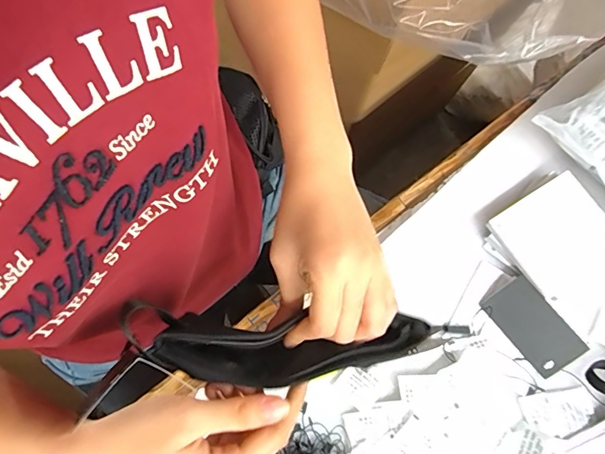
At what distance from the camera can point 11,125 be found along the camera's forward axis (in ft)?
0.559

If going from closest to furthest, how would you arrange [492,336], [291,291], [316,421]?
[291,291]
[316,421]
[492,336]

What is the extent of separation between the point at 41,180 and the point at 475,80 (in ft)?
4.053

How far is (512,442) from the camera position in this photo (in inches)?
16.74

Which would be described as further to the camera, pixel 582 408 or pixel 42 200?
pixel 582 408

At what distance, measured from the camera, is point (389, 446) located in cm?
40.6

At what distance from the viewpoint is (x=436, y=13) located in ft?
1.496

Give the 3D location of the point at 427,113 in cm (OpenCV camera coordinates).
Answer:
(35.2, -32.3, 133.9)

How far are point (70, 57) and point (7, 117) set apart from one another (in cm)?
3.6

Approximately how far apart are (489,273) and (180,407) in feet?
1.160

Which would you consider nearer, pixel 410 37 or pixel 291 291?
pixel 291 291

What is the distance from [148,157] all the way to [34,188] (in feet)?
0.187

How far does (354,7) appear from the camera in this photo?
0.504m

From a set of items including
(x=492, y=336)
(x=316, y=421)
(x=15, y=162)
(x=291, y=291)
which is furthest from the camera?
(x=492, y=336)

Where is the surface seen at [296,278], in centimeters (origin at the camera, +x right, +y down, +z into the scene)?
(-0.6, 3.6, 29.6)

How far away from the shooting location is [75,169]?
194 millimetres

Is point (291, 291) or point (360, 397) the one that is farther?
point (360, 397)

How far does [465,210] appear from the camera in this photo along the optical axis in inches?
19.44

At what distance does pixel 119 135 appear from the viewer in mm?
202

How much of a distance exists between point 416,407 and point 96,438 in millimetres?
295

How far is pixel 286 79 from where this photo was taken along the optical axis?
1.046 feet

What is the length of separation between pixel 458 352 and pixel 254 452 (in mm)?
266

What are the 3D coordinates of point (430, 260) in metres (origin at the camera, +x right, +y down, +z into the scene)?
(0.131, 0.037, 0.479)
